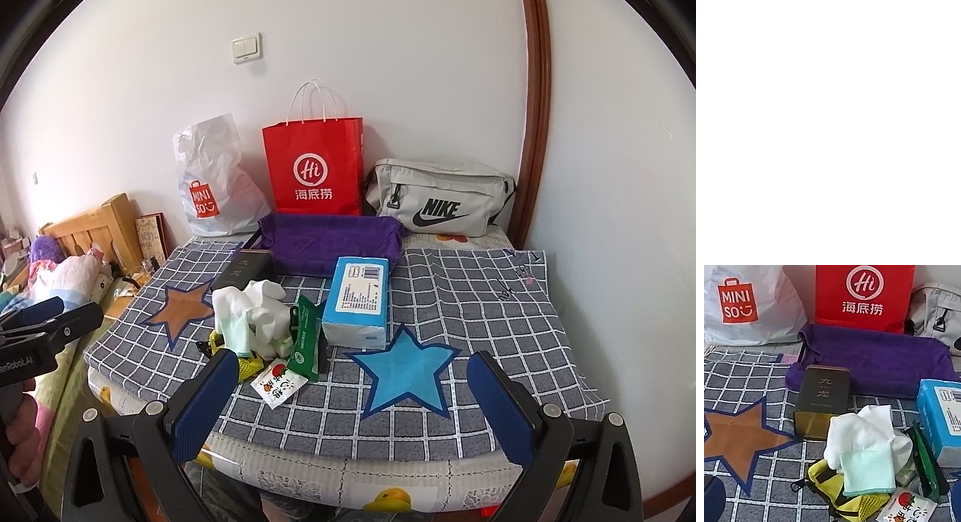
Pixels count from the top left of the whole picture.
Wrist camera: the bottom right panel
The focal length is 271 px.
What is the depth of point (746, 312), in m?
0.530
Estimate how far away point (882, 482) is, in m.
0.309
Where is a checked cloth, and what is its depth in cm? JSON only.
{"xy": [738, 518], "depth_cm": 31.0}
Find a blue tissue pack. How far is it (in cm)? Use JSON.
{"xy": [954, 421], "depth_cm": 39.8}
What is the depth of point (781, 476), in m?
0.365
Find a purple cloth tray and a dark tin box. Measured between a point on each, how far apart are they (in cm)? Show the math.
Purple cloth tray: pixel (879, 360), depth ≈ 61.0 cm
Dark tin box: pixel (822, 402), depth ≈ 40.1 cm
Offset in the image plane ≈ 15.1 cm
Depth offset = 61.0 - 40.1 = 20.9 cm
Straight-line distance = √(offset in the image plane² + depth offset²) = √(15.1² + 20.9²) = 25.8 cm
